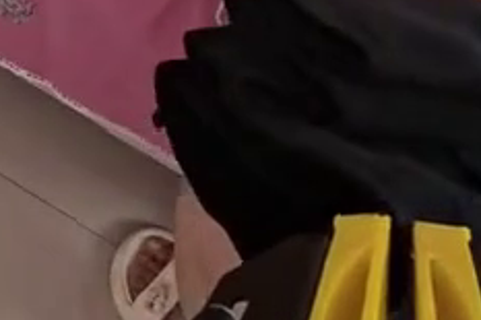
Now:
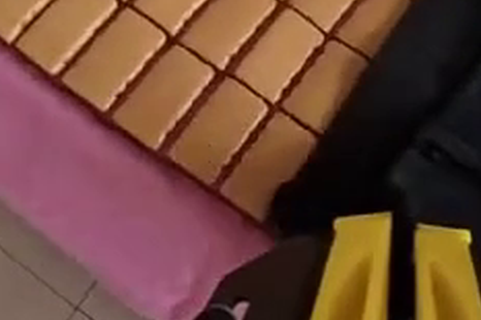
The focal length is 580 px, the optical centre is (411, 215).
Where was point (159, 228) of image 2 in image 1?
out of view
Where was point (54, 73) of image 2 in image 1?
out of view
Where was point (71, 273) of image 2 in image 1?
out of view
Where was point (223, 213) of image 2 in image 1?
out of view
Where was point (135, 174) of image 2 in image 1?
out of view
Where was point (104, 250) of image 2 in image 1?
out of view
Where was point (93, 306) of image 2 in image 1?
out of view
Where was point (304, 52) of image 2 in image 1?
out of view
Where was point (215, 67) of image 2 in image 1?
out of view
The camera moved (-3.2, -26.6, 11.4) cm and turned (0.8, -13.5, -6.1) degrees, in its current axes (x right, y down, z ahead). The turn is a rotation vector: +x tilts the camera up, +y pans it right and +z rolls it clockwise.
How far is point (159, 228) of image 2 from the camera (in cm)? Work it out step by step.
Same point in image 1: out of view, so can't triangulate
Estimated depth ≈ 21.3 cm
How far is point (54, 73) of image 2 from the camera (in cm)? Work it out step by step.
Same point in image 1: out of view, so can't triangulate
Estimated depth ≈ 19.7 cm
